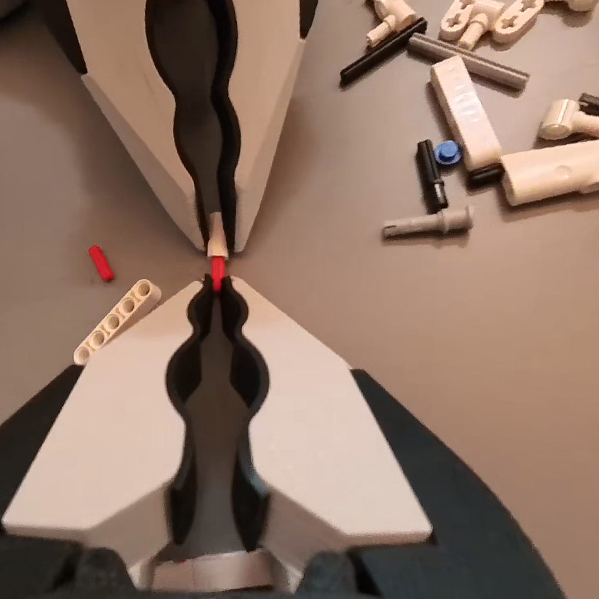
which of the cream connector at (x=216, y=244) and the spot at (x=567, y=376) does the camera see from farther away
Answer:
cream connector at (x=216, y=244)
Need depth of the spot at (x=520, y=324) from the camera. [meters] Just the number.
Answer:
0.138
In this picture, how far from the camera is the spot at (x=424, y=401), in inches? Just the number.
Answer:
5.4
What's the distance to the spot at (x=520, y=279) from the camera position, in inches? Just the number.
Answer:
5.6
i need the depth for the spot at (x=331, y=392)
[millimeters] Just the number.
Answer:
90
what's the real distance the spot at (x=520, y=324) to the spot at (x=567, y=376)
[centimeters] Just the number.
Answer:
1.7
